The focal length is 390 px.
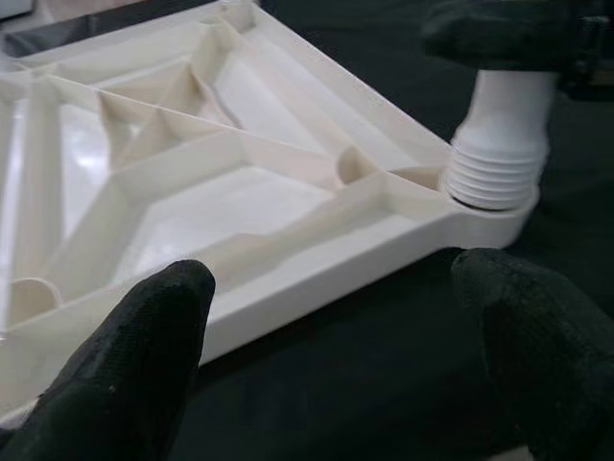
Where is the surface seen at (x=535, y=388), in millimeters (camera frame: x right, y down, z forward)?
(41, 29, 69)

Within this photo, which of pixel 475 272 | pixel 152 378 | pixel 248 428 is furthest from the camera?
pixel 248 428

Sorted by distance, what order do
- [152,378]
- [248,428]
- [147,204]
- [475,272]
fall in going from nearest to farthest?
[152,378] → [475,272] → [248,428] → [147,204]

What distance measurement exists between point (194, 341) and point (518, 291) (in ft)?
0.223

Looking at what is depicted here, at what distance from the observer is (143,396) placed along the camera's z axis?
6.3 centimetres

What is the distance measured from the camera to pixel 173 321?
7.5 centimetres

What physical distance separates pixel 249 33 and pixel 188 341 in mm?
469

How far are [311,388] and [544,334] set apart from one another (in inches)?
6.17

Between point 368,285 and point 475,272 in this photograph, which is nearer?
point 475,272

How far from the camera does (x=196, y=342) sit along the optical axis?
0.282 feet

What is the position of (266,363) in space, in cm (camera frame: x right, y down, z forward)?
(-2.4, 7.3, 21.2)

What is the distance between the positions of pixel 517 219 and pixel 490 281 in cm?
15.6

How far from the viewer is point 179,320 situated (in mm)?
78

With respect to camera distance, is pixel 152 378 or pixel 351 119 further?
pixel 351 119

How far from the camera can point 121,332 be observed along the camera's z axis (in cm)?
6.5

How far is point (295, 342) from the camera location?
21.7 centimetres

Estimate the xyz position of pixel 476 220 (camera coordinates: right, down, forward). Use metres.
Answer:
(0.094, -0.006, 0.217)

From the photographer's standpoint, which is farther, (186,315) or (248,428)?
(248,428)

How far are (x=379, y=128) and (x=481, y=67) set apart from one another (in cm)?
12.1

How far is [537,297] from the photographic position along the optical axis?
7.0 centimetres

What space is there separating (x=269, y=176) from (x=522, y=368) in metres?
0.242

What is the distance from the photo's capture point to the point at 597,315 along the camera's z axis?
0.215ft

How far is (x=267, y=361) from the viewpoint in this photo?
21.3 cm
